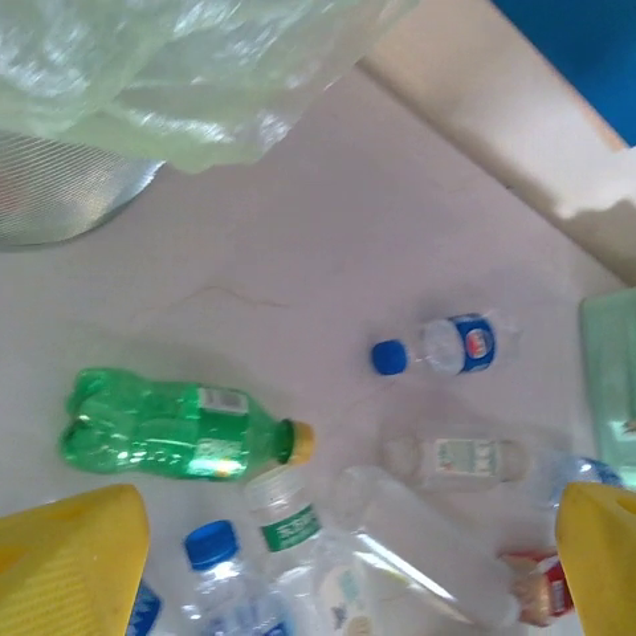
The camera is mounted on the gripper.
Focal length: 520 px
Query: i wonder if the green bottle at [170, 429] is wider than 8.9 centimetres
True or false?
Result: false
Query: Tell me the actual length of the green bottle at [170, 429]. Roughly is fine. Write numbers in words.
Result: fifteen centimetres
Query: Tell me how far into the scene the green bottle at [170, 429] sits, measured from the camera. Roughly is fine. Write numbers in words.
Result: thirty centimetres
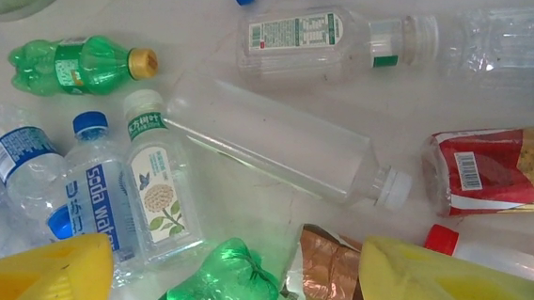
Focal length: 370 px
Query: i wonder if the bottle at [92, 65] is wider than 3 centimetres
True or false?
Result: true
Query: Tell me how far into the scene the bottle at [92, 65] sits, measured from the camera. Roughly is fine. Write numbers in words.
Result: thirty-six centimetres
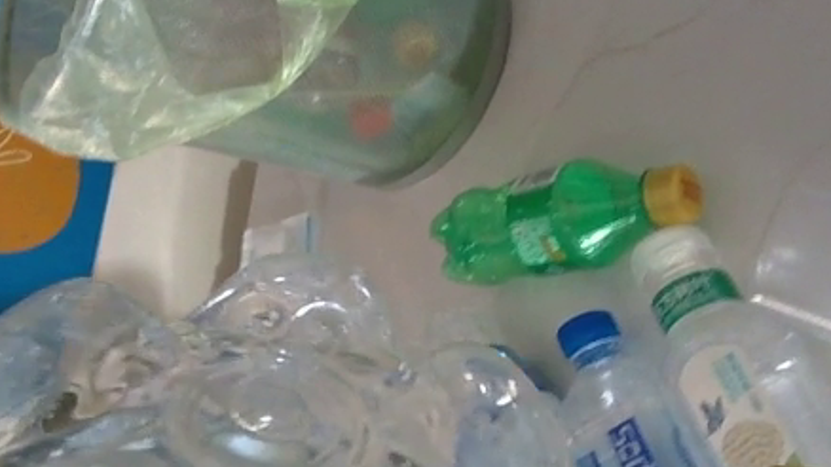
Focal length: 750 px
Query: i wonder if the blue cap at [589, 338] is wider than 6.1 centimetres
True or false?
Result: false
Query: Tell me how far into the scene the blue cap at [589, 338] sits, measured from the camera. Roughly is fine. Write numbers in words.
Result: thirty-nine centimetres
